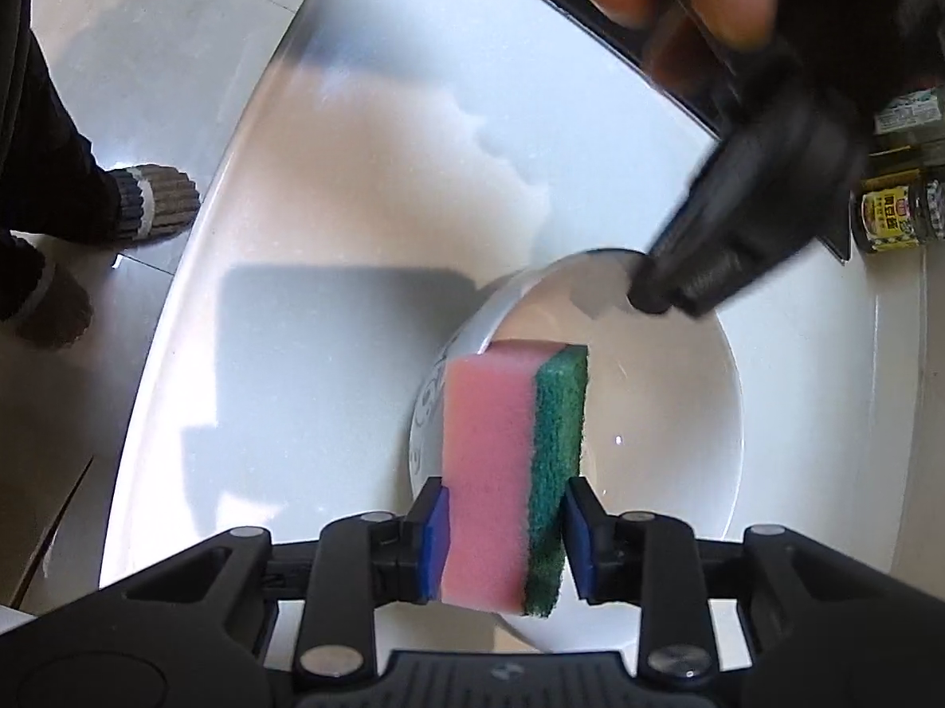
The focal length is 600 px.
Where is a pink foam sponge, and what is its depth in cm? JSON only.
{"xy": [511, 399], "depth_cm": 12.3}
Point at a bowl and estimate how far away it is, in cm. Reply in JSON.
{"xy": [662, 446], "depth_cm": 27.3}
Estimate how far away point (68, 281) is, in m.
0.79
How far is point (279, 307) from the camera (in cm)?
23.0
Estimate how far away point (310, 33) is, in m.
0.24
